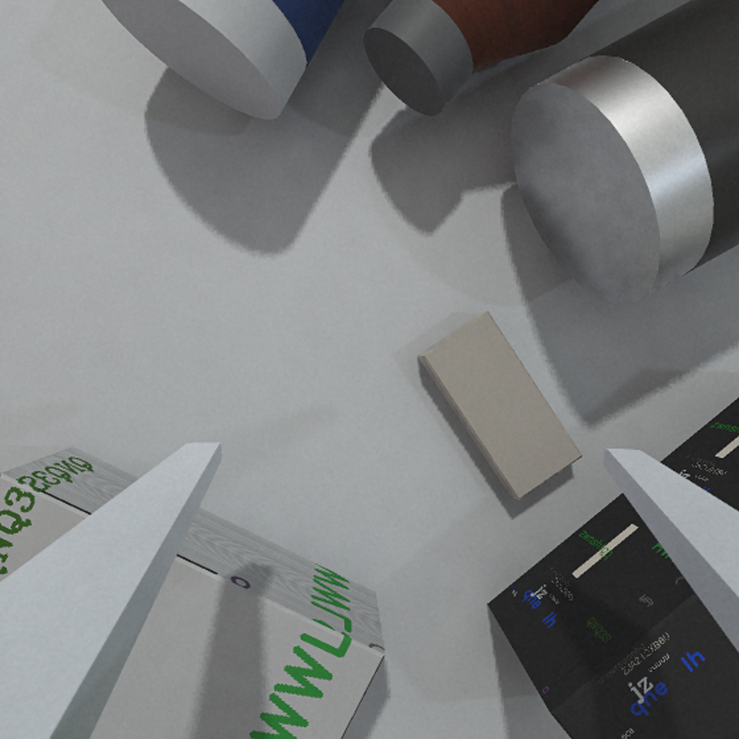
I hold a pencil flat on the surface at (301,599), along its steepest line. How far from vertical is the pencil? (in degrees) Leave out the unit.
0
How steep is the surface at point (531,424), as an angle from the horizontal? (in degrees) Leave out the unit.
0
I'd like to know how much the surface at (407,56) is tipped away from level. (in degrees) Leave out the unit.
90
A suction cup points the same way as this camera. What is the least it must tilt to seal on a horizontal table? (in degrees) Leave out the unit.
4
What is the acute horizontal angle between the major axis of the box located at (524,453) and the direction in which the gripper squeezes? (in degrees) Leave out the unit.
55
